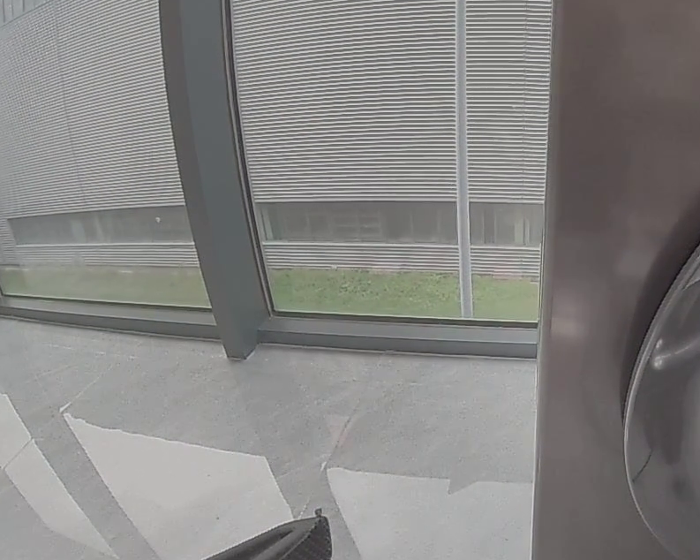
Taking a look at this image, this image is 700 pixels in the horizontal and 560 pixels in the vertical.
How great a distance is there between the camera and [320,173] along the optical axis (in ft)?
3.748

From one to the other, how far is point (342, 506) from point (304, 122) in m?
0.829

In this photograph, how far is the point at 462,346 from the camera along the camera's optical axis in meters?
1.109

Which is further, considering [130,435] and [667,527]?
[130,435]

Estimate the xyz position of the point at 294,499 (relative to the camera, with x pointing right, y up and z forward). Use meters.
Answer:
(-0.118, -0.386, 0.814)

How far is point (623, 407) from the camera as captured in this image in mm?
270

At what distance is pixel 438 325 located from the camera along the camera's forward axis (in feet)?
3.855

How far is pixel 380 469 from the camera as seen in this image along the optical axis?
840 millimetres

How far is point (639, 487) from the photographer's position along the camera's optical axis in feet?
0.844

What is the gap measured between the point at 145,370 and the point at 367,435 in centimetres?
72.4

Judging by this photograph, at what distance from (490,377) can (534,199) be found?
1.397 feet

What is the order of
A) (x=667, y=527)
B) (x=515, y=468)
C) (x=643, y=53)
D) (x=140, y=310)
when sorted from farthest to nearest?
(x=140, y=310) > (x=515, y=468) > (x=667, y=527) > (x=643, y=53)

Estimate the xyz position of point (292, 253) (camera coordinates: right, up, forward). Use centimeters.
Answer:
(-15.3, 6.8, 127.7)

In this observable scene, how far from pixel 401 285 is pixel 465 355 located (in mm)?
241

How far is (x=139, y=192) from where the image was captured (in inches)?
53.33

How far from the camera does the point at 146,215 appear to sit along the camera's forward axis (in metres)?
1.382

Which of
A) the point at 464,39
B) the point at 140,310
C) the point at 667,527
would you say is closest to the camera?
the point at 667,527

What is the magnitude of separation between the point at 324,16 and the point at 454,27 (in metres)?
0.296

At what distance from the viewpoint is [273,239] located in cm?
128.1

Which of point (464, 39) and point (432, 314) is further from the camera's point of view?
point (432, 314)

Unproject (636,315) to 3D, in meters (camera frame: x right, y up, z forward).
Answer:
(0.170, -0.022, 0.242)

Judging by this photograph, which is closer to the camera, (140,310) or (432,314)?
(432,314)

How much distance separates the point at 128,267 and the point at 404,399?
3.311 ft
